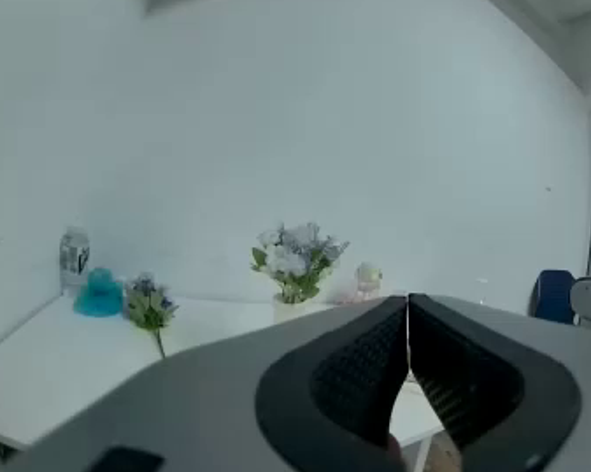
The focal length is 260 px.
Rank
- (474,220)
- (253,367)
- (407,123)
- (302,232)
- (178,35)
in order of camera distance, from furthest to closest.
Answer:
(474,220) → (407,123) → (178,35) → (302,232) → (253,367)

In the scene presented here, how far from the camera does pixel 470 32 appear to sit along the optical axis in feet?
2.97

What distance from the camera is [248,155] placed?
0.86m

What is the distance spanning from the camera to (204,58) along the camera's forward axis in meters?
0.77

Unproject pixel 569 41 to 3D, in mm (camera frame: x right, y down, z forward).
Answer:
(2721, -1940, 1225)

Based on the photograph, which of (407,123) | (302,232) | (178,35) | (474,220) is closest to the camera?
(302,232)

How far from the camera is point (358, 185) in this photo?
37.19 inches

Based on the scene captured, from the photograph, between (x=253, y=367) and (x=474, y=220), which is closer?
(x=253, y=367)

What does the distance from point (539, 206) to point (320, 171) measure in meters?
1.48

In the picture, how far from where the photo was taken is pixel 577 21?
3.485ft

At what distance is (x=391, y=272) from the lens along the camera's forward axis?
1040 mm

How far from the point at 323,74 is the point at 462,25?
35.32 inches

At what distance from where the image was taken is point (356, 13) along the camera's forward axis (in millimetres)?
803

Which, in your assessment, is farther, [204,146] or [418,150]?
[418,150]

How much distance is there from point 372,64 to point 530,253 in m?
1.50

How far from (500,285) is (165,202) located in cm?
160.2

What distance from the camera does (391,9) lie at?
0.82m

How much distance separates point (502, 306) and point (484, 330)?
1.66m

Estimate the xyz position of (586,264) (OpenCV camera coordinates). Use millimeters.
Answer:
(2553, 487, 1534)

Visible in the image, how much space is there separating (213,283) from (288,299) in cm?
49.8

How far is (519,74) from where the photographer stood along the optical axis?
1025 mm

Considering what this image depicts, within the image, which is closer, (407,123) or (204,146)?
(204,146)

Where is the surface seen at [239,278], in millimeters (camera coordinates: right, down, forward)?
(-181, 135, 924)
